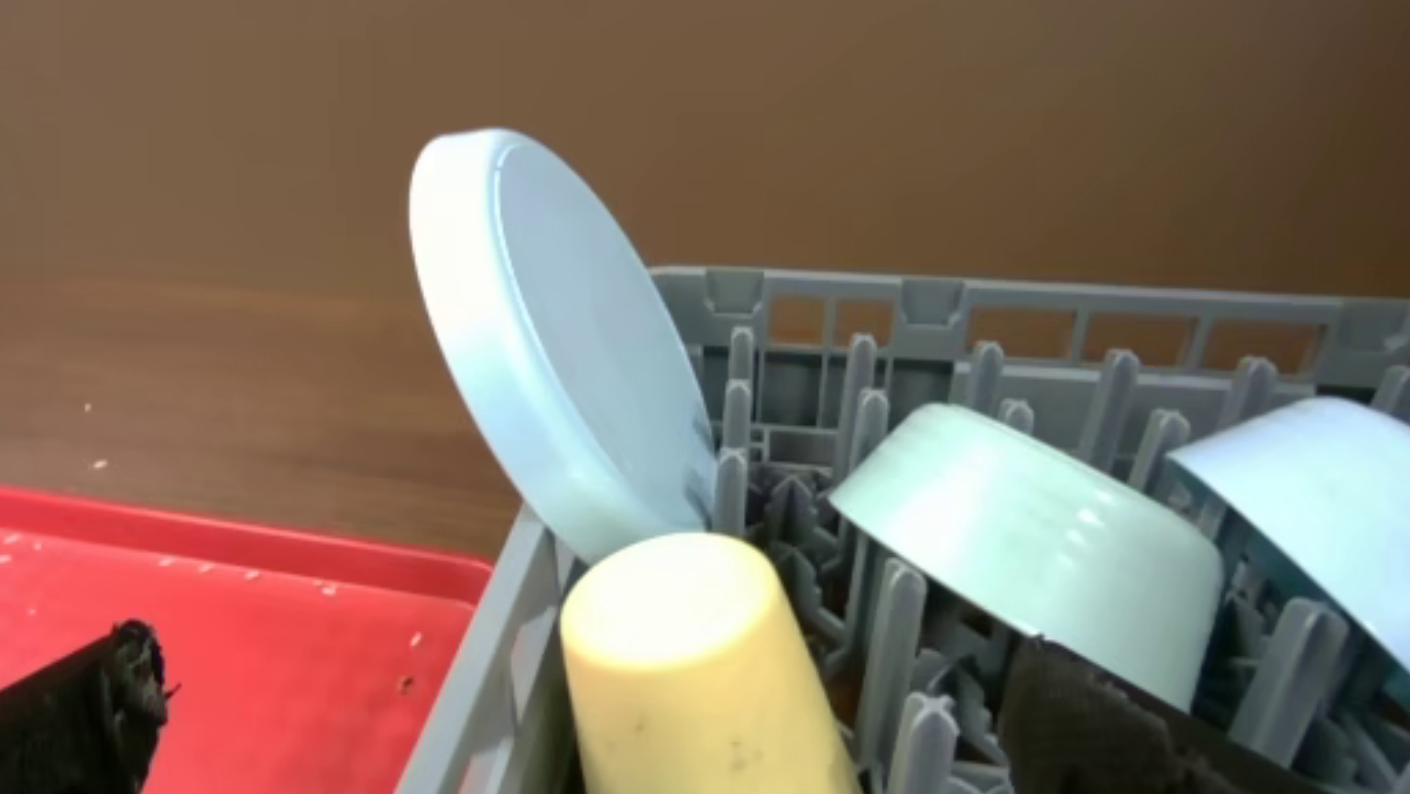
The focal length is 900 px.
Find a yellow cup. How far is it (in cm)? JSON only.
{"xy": [718, 773], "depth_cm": 20.6}
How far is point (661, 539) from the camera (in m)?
0.25
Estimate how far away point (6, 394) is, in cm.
57.3
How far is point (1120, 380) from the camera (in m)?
0.40
